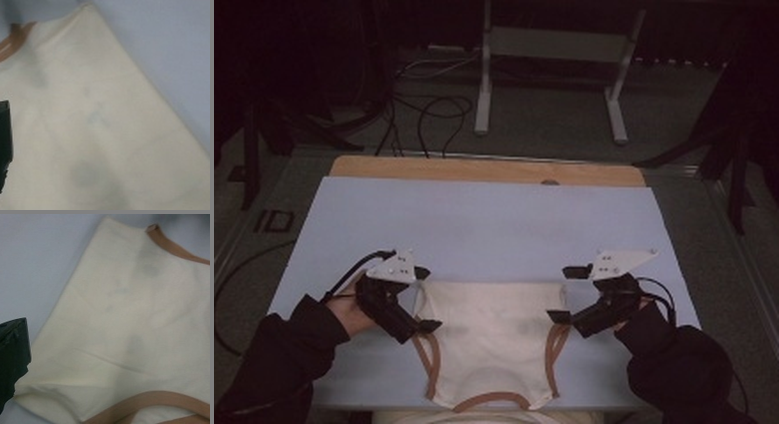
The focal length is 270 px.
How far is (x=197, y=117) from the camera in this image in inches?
9.53

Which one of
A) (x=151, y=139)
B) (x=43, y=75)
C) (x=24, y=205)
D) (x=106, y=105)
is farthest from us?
(x=43, y=75)

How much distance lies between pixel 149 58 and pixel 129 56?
0.02 metres

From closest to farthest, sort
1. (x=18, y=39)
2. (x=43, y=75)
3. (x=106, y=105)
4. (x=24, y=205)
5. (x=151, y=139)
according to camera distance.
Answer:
(x=24, y=205) → (x=151, y=139) → (x=106, y=105) → (x=43, y=75) → (x=18, y=39)

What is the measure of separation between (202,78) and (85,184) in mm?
152

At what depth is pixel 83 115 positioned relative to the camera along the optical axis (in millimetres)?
247

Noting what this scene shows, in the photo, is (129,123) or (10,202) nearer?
(10,202)

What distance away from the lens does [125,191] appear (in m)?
0.20

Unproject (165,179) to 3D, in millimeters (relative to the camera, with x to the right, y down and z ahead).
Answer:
(46, 57, 209)

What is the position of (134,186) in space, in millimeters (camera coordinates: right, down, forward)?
(22, 62, 206)

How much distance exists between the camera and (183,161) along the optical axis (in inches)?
8.52

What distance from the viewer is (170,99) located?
0.25 m

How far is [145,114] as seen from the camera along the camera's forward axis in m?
0.24

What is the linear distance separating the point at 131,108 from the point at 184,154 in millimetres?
61

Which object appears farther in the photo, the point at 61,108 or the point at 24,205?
the point at 61,108

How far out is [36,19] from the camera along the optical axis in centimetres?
34.0

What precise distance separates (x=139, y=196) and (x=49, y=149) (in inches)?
3.24

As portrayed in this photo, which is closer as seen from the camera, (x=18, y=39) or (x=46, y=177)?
(x=46, y=177)

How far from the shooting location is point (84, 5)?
0.35m

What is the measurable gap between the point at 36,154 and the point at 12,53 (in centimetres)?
13.5

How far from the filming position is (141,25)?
32.3cm

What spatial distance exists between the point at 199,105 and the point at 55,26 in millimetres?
191

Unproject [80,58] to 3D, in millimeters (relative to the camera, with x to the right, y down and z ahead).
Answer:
(-26, -51, 292)
